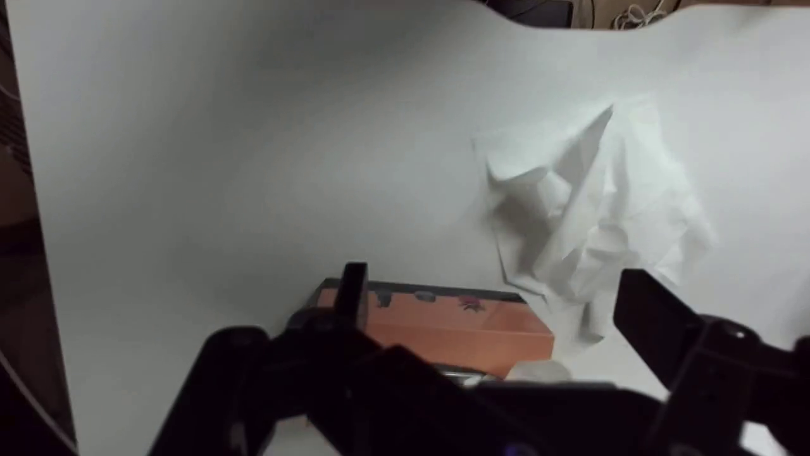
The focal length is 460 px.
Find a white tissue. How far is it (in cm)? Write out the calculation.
Position in the image: (603, 217)
Opposite edges: (499, 246), (694, 195)
Size in pixels = √((694 - 499)² + (246 - 195)²) = 202 px
Real size ≈ 22.9 cm
Depth = focal length · real size / size in pixels = 460 · 22.9 / 202 = 52.1 cm
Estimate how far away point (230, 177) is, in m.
0.525
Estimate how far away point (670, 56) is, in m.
0.529
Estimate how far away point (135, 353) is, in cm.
56.4
